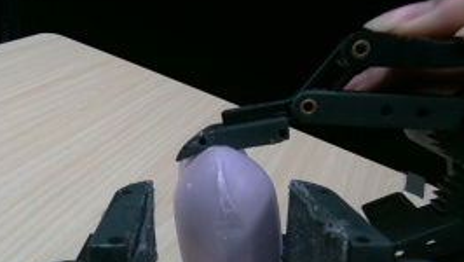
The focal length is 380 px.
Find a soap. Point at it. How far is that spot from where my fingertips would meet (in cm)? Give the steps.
Where the fingertips would meet: pixel (224, 208), depth ~ 11.4 cm
Soap: pixel (225, 206), depth ~ 10.5 cm
Forward = object depth - fingertip depth = 10.5 - 11.4 = -0.9 cm
Right of the fingertips ~ 0.0 cm
Down from the fingertips ~ -0.1 cm
Straight-line distance = sqrt(forward**2 + right**2 + down**2) = sqrt((-0.9)**2 + 0.0**2 + (-0.1)**2) = 0.9 cm
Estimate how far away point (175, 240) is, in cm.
30.4
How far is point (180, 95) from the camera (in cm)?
50.6
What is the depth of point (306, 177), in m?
0.406
